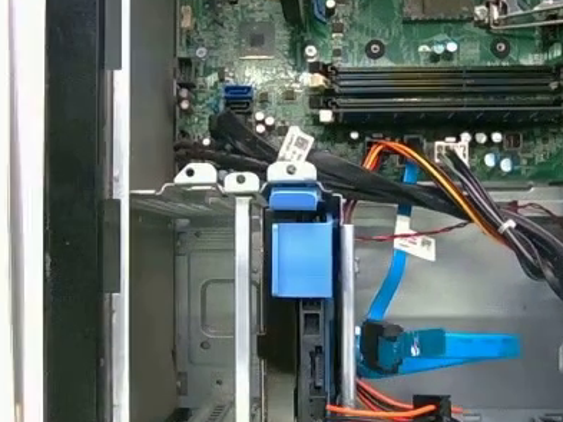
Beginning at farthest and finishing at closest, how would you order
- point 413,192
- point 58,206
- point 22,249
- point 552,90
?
point 22,249 > point 552,90 > point 413,192 > point 58,206

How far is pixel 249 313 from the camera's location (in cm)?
20.6

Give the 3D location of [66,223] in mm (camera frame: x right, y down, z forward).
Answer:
(-72, 4, 191)

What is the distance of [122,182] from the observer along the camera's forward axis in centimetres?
19.8

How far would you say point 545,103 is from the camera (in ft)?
1.087

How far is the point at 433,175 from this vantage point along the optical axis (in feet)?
0.963

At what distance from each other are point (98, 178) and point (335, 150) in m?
0.184

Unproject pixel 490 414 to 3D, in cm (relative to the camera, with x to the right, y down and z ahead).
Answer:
(13.1, 12.7, 34.5)

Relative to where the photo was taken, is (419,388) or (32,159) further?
(32,159)

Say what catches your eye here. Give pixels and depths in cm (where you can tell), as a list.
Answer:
- disk (305,364): 20.4 cm
- light blue cable (446,348)

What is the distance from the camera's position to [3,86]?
386mm

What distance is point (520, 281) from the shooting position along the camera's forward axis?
35.2 cm

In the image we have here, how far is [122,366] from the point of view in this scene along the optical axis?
0.194 m

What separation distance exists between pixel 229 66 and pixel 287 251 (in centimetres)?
18.7

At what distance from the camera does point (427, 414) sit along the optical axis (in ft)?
0.673

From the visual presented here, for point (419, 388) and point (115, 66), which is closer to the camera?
point (115, 66)

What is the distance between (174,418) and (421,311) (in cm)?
16.7

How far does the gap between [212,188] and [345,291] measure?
63mm
